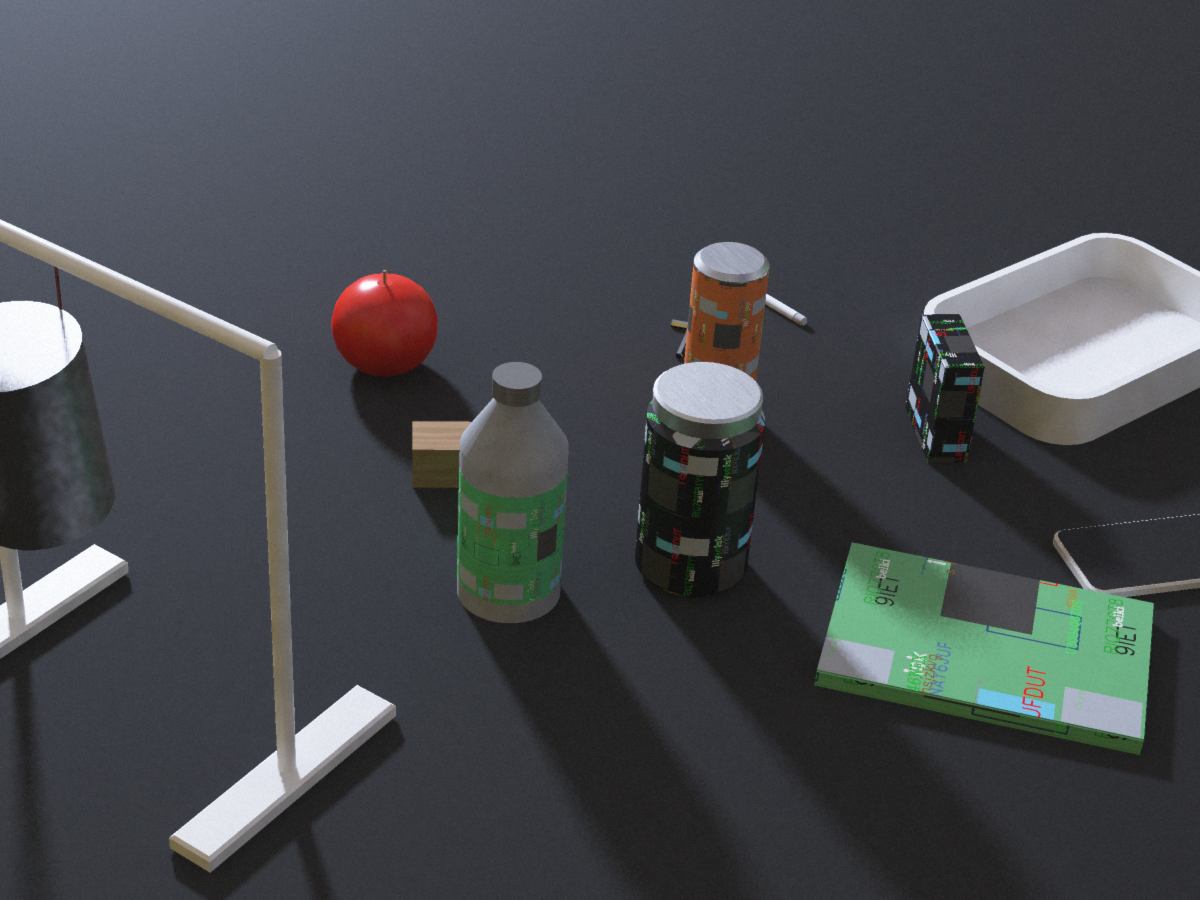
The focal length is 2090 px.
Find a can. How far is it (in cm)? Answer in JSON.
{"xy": [727, 306], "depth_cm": 145.5}
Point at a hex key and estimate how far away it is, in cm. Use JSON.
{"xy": [682, 343], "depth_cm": 161.0}
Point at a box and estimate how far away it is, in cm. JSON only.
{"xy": [944, 388], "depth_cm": 146.8}
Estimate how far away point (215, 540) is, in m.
1.386
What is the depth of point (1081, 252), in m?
1.711
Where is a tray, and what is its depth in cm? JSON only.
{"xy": [1082, 336], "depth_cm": 165.6}
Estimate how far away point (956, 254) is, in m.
1.760
